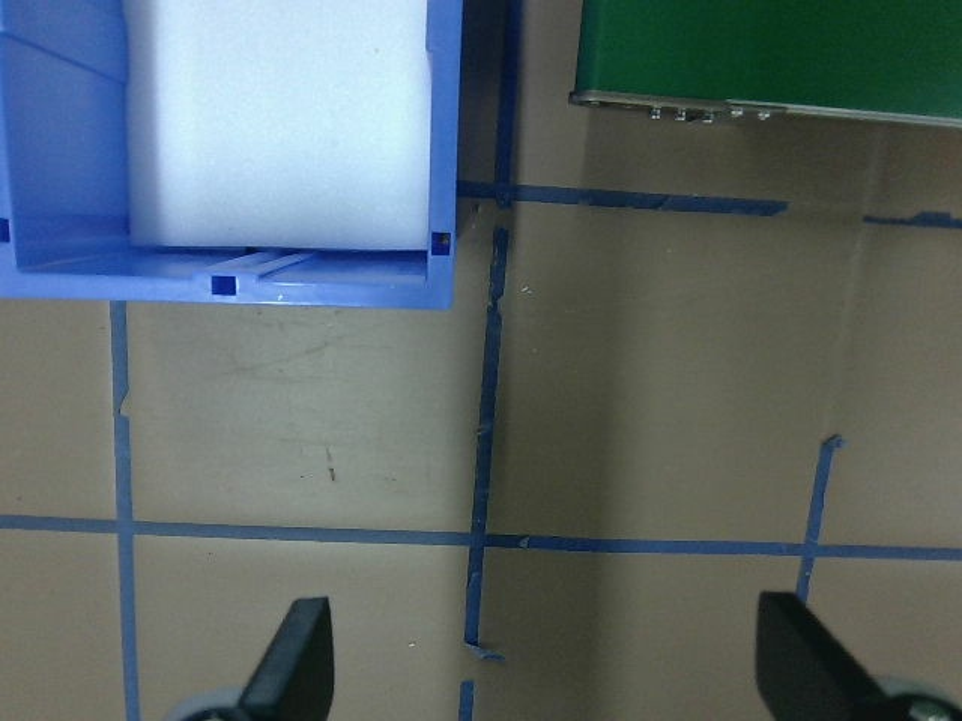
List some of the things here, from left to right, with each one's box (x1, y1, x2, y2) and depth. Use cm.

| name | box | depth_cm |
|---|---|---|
| blue plastic bin | [0, 0, 461, 308] | 34.2 |
| white foam block | [125, 0, 431, 249] | 40.0 |
| green box | [571, 0, 962, 126] | 37.0 |

